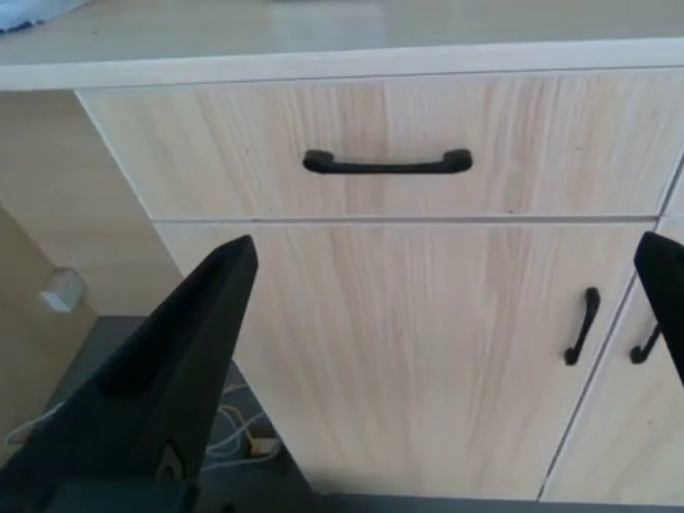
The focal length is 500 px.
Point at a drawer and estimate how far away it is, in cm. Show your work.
Pixel: (573, 135)
Edge pixels: (118, 157), (683, 141)
Apparent size = √((683 − 118)² + (157 − 141)²) = 565 px
True size ≈ 42.8 cm
Distance from the camera = focal length × true size / apparent size = 500 × 42.8 / 565 = 37.9 cm
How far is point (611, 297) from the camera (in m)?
0.49
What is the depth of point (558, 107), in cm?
34.1
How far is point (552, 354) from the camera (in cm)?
57.0
